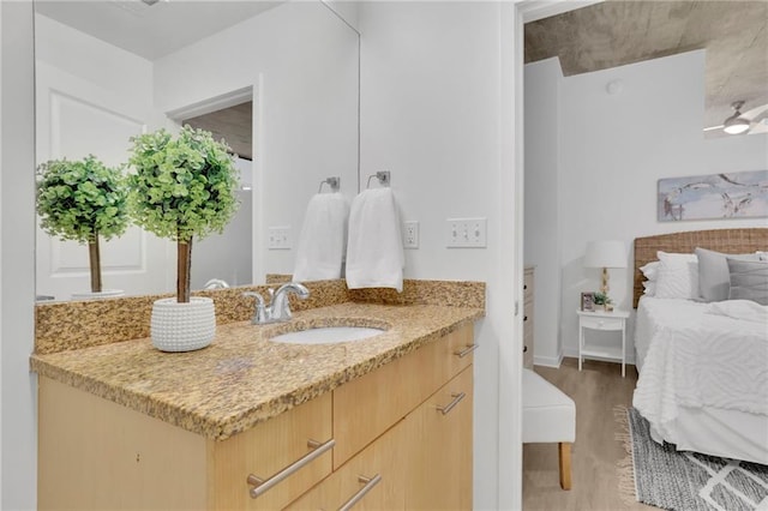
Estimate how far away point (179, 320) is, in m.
0.878
